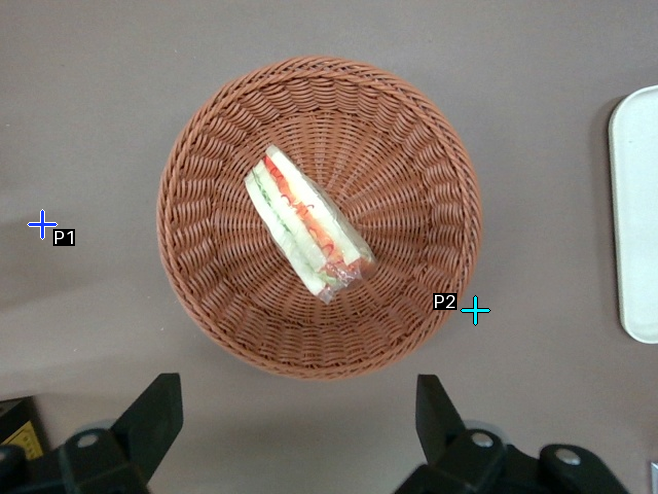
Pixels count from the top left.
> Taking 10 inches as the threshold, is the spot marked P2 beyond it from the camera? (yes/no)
Yes
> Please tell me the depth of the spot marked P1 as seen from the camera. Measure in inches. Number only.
16.2
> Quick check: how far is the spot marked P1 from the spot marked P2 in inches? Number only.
18.4
